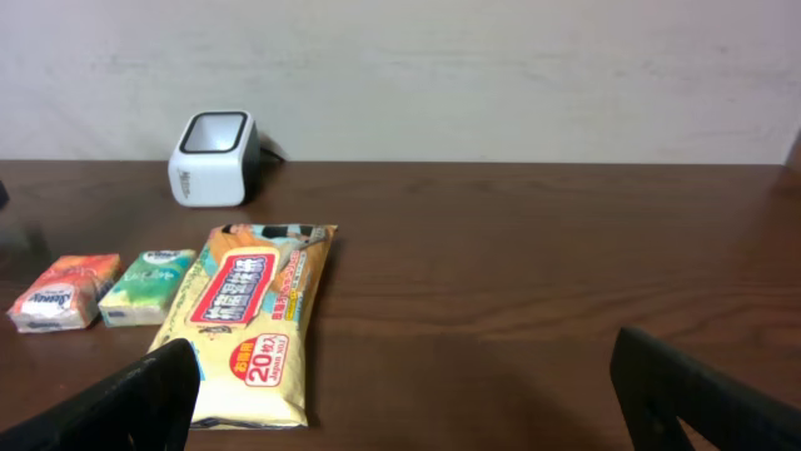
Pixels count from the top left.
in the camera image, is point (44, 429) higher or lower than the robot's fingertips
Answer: lower
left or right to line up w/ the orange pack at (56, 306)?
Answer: left
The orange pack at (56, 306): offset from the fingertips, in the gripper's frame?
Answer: 26.3 cm left, 11.5 cm down and 18.2 cm forward
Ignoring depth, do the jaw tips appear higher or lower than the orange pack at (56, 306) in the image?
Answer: lower
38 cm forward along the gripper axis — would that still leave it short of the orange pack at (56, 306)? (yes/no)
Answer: no
